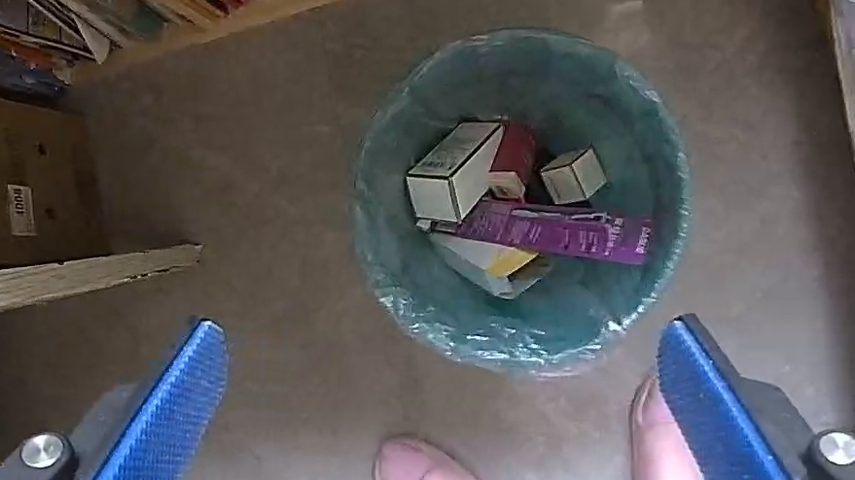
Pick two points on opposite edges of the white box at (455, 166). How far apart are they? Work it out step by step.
True span ≈ 6.2 cm
Opposite edges: (436, 146), (482, 195)
Apparent span = √((482 - 436)² + (195 - 146)²) = 67 px
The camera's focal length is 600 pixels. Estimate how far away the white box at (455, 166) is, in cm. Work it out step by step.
Depth = focal length × true span / apparent span = 600 × 6.2 / 67 = 55.5 cm
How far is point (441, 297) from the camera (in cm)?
46.7
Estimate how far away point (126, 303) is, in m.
0.715
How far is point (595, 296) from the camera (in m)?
0.446
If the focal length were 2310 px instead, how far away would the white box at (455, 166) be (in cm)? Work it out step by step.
Depth = focal length × true span / apparent span = 2310 × 6.2 / 67 = 213.8 cm
